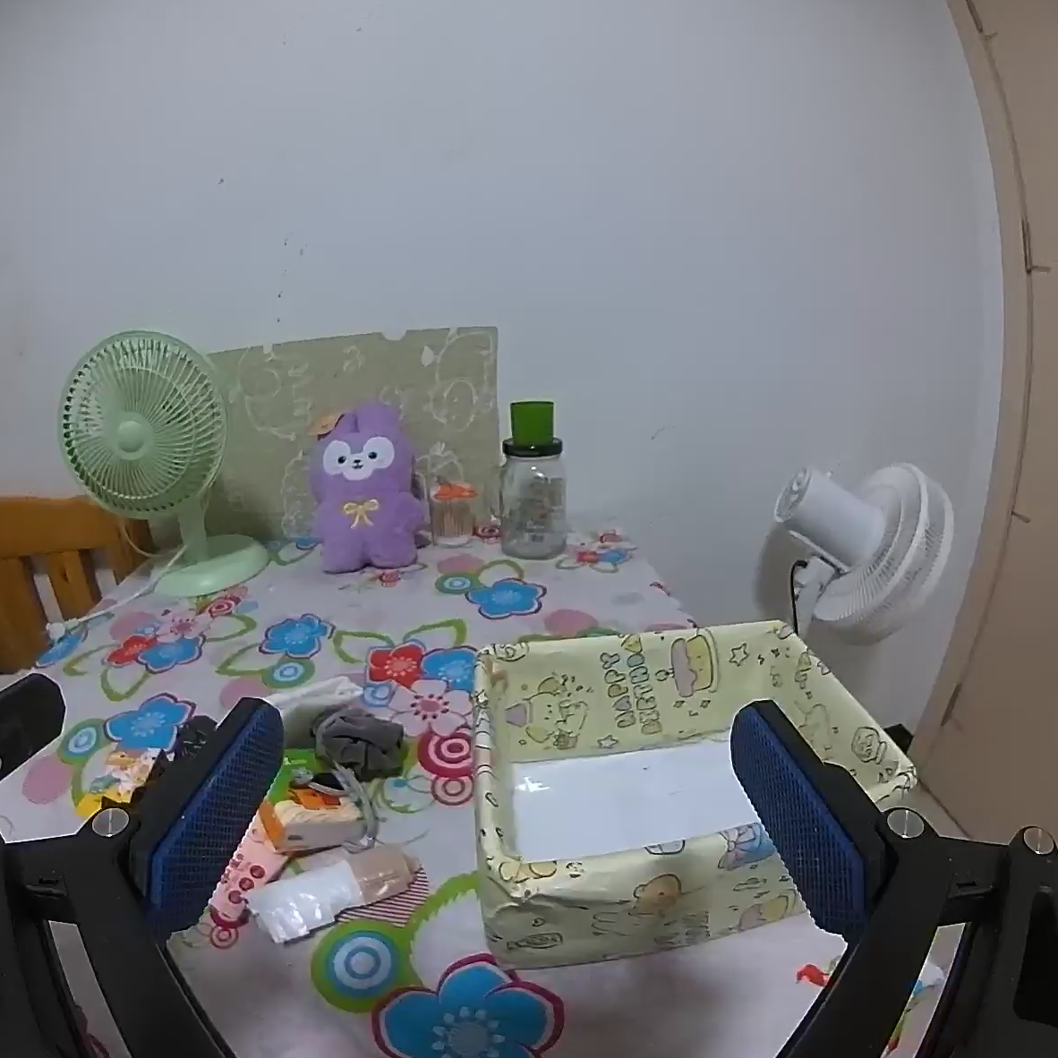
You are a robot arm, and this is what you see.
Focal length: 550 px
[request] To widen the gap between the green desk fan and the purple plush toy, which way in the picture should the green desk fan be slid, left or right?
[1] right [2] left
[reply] 2
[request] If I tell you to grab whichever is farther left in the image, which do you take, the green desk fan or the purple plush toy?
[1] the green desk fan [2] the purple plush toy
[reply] 1
